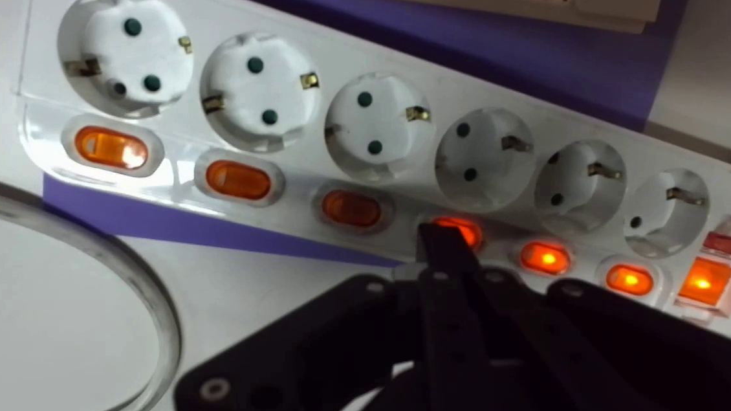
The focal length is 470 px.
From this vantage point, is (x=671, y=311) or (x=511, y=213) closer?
(x=511, y=213)

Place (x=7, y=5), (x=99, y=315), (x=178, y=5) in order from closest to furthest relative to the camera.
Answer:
1. (x=178, y=5)
2. (x=7, y=5)
3. (x=99, y=315)

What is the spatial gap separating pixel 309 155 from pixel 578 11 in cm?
11.3

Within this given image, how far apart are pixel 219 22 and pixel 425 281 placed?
102 millimetres

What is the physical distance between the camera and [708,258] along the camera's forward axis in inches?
8.42

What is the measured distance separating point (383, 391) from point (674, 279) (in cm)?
17.7

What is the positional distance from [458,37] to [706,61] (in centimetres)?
12.4

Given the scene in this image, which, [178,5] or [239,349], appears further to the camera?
[178,5]

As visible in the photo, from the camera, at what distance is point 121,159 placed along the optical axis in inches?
6.20

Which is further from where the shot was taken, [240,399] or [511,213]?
[511,213]

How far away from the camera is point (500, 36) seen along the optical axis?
0.669ft

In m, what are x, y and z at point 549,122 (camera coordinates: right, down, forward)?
(0.068, -0.031, 0.177)

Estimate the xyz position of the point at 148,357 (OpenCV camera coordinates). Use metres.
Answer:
(-0.101, 0.071, 0.219)

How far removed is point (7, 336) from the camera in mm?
206

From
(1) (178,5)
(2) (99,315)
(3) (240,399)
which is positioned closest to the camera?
(3) (240,399)

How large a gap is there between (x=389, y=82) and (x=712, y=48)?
0.163 m

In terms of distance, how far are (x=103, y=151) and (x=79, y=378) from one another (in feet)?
0.409

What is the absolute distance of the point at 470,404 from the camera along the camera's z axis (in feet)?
0.244

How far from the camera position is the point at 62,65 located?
0.145 m

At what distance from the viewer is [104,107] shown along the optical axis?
0.153 meters

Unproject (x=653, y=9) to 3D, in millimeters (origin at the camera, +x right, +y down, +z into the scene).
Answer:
(110, -75, 183)

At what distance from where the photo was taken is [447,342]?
93mm

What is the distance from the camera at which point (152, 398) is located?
8.67 inches
